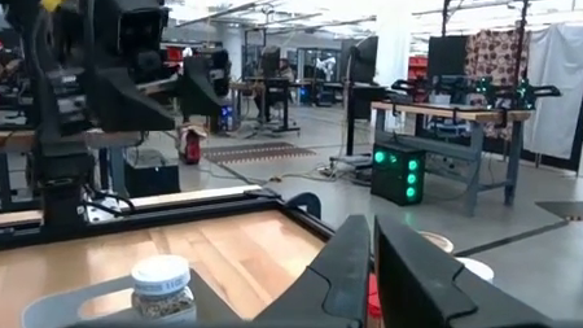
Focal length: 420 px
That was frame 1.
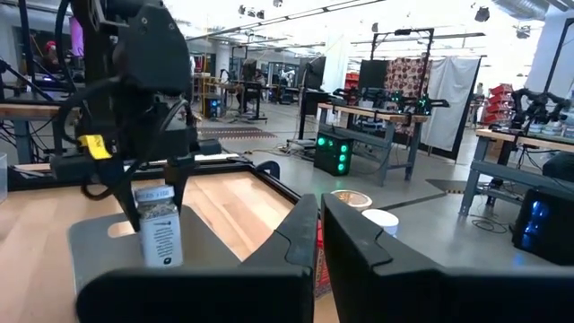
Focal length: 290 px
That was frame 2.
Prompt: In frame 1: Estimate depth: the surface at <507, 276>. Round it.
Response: 2.5 m.

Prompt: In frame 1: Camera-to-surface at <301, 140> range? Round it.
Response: 5.9 m.

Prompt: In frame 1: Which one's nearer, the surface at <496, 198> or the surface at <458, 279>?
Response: The surface at <458, 279>.

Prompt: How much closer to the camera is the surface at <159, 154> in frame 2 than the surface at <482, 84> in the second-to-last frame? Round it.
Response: 3.3 m.

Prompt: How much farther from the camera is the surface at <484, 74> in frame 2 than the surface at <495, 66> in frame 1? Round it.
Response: 1.4 m.

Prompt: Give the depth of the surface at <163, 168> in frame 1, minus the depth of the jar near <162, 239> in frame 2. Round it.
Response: 2.2 m.

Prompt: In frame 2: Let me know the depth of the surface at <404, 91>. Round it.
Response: 4.0 m.

